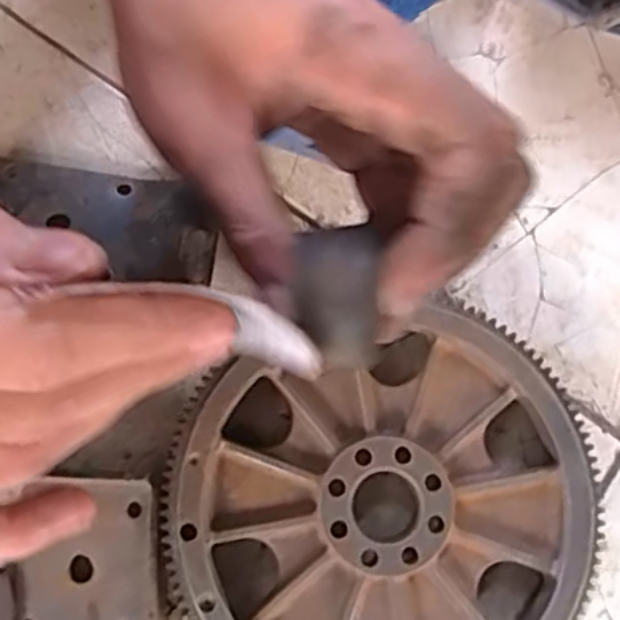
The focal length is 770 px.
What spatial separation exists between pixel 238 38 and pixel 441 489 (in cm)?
46.1

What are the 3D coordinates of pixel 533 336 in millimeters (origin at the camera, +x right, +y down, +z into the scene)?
(186, 21, 650)

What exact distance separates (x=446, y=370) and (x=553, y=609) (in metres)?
0.187

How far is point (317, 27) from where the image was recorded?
169 mm

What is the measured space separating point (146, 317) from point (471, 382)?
18.73 inches

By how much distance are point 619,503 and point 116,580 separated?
0.398m

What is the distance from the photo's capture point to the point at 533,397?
1.941ft

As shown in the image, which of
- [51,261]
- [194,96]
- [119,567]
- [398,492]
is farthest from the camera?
[398,492]

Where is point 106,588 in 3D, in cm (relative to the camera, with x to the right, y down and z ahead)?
(-15.0, 20.3, 56.9)

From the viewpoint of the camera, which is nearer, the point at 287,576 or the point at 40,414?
the point at 40,414

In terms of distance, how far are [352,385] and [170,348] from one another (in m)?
0.437

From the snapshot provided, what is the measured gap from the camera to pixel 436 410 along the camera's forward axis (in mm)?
599

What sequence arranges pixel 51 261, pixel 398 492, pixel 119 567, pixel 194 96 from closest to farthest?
pixel 51 261, pixel 194 96, pixel 119 567, pixel 398 492

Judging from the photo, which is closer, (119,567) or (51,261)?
(51,261)

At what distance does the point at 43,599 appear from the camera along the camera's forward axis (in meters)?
0.576

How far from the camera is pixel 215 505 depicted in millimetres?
577

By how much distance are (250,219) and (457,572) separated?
1.514 ft

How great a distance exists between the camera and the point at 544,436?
23.57 inches

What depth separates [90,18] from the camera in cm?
65.7

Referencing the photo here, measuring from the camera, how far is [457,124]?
0.528 feet

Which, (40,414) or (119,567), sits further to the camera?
(119,567)

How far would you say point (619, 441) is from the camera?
642 mm

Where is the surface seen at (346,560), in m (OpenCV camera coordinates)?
(0.026, 0.181, 0.568)
